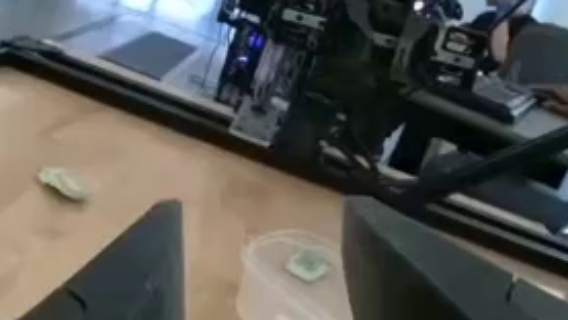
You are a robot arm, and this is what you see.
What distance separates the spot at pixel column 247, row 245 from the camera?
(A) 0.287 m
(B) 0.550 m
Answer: B
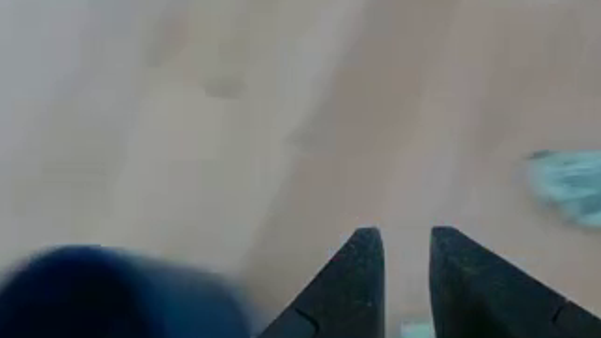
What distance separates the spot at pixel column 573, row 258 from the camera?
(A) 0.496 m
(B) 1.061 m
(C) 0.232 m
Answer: C
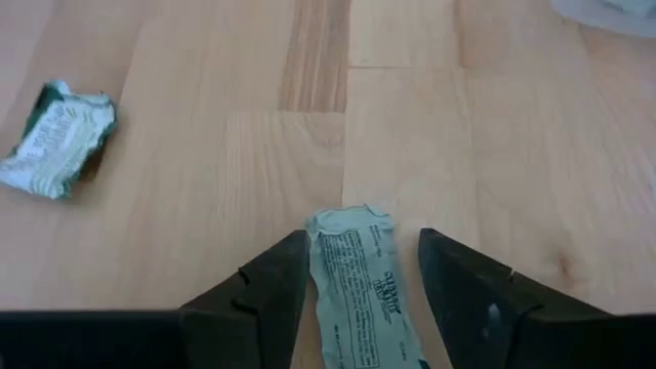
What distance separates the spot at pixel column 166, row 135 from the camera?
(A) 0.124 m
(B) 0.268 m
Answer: A
